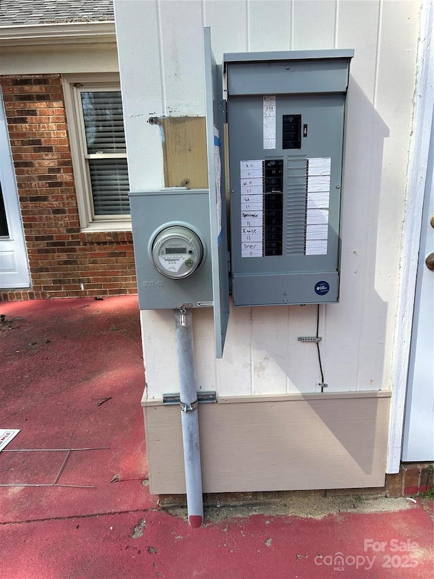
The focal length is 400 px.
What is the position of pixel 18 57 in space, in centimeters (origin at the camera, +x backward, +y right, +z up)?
(-500, -250, 292)

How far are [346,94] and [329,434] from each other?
162 cm

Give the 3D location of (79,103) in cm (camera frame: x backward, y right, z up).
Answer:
(-538, -186, 252)

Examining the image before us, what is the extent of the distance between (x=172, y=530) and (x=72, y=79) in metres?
5.36

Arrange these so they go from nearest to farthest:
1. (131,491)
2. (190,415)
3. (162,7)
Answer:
(162,7), (190,415), (131,491)

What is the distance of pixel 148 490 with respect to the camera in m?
2.33

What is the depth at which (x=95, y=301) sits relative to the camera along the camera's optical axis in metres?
5.67

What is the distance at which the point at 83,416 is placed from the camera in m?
3.07

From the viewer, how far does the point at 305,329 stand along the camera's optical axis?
197cm

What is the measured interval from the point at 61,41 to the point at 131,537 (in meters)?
5.34

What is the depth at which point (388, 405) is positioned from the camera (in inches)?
81.0

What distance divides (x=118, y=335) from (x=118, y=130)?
9.71 feet

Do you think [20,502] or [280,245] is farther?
[20,502]

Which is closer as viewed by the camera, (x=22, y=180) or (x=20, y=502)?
(x=20, y=502)

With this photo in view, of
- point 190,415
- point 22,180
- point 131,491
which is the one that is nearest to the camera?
point 190,415

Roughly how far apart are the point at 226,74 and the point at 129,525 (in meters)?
2.22

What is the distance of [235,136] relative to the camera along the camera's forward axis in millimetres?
1643

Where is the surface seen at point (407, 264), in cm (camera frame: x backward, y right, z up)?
(-188, 90, 12)

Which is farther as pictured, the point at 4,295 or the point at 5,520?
the point at 4,295

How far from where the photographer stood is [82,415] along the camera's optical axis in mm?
3078

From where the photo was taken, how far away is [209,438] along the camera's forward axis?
209cm

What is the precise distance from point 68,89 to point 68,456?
15.2 ft

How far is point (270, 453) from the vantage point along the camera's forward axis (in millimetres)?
2113
